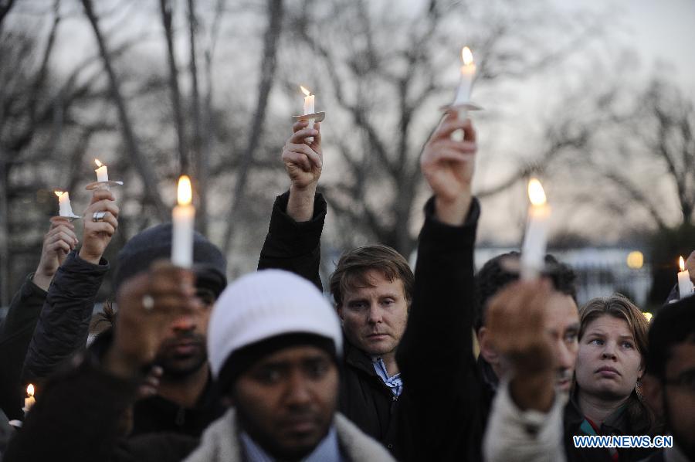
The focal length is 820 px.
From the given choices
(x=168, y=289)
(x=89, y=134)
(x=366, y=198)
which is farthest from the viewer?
(x=89, y=134)

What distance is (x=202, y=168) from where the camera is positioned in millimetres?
9391

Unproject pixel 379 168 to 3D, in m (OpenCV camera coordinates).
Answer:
(0.78, -1.51, 20.02)

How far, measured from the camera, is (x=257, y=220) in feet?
72.1

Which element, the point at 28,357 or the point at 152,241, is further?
the point at 28,357

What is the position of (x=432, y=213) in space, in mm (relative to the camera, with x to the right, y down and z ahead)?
(218, -45, 2121)

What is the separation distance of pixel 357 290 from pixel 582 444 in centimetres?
138

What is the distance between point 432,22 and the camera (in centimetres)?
1772

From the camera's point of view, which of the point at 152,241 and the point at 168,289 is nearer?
the point at 168,289

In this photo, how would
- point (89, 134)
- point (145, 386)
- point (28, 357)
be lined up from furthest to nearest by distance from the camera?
point (89, 134)
point (28, 357)
point (145, 386)

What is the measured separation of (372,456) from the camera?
2115 millimetres

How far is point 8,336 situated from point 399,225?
16.0 metres

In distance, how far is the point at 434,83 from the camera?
18.8m

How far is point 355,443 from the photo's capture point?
7.02ft

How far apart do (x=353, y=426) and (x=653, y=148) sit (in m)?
28.5

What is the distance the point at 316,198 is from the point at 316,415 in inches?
55.5

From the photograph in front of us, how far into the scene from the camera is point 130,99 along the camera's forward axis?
83.6ft

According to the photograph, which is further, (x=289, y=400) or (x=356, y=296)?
(x=356, y=296)

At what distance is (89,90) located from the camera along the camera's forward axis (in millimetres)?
26266

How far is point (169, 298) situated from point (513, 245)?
79.9ft

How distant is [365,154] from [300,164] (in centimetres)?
1542

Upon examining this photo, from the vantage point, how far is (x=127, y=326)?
5.85 ft

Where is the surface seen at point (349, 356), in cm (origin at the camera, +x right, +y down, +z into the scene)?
(1, 55, 359)
